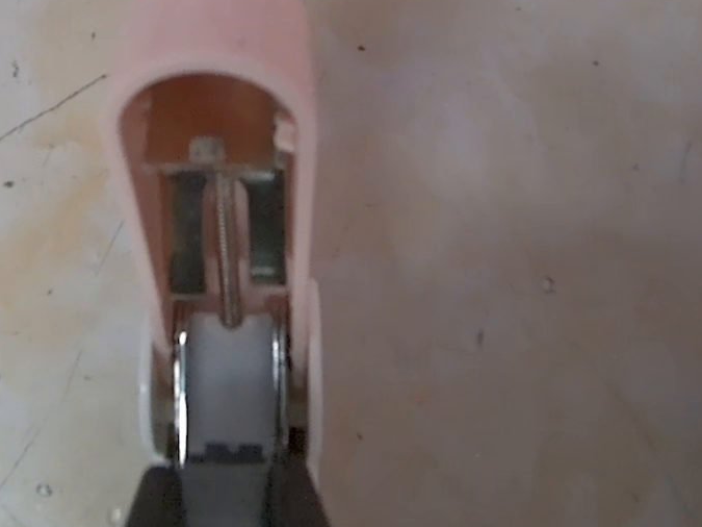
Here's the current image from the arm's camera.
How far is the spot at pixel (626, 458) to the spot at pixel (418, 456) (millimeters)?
Roughly 35mm.
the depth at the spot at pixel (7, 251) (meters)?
Roughly 0.126m.
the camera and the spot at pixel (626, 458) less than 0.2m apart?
Yes.
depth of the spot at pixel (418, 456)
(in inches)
Roughly 5.3in.
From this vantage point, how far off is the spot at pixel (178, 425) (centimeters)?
Roughly 10.6cm.
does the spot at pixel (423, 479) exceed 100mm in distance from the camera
Yes.
